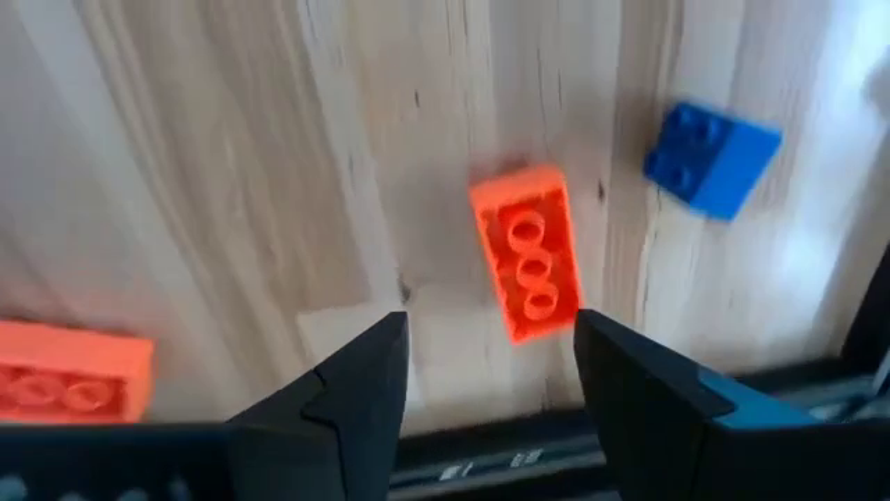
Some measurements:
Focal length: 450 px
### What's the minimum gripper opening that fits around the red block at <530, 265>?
3.2 cm.

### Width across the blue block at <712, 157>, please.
3.6 cm.

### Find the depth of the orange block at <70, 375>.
16.6 cm.

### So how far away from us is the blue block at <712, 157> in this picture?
14.6 cm.

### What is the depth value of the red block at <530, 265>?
17.0 cm.

